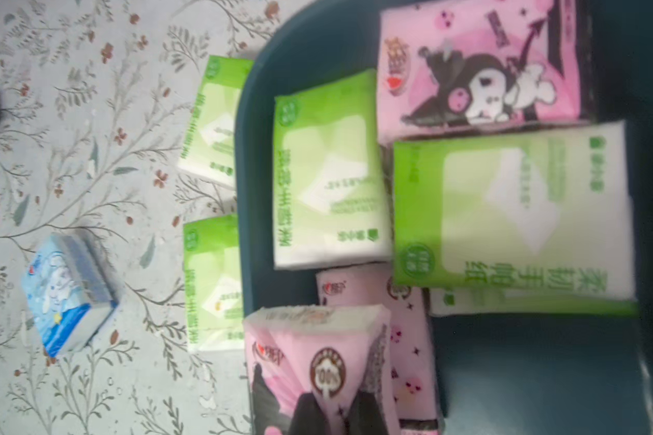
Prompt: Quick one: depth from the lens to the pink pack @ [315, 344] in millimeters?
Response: 101 mm

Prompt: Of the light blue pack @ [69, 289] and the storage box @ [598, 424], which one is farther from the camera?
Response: the light blue pack

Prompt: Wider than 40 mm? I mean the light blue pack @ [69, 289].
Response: yep

